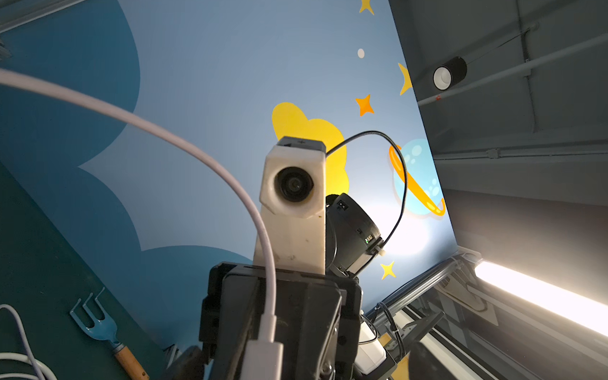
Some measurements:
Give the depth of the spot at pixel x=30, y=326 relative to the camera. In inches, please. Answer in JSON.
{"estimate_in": 13.1}

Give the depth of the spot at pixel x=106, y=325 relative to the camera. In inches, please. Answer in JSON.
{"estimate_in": 17.4}

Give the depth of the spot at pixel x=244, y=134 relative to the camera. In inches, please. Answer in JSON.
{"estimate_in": 23.3}

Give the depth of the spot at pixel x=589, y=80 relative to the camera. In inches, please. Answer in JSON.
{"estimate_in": 58.3}

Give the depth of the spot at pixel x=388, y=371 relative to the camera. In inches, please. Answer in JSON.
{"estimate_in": 15.1}

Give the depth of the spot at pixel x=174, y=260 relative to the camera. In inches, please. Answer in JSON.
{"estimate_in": 23.1}

